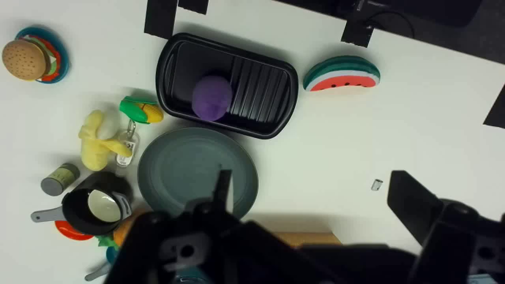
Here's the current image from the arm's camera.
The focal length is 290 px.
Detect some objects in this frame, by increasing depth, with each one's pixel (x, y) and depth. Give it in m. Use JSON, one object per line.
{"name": "hamburger toy", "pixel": [35, 53], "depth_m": 0.478}
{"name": "watermelon slice toy", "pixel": [345, 70], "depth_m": 0.479}
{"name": "purple ball", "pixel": [212, 95], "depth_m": 0.499}
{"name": "blue round plate", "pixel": [44, 34], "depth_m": 0.512}
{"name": "corn keychain", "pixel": [143, 111], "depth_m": 0.536}
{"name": "black rectangular tray", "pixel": [265, 88], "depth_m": 0.540}
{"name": "yellow banana plush", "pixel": [95, 152], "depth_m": 0.544}
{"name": "small tin can", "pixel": [55, 184], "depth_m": 0.584}
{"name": "gray plate", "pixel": [180, 166], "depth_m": 0.625}
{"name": "red plate", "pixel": [64, 227], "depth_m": 0.684}

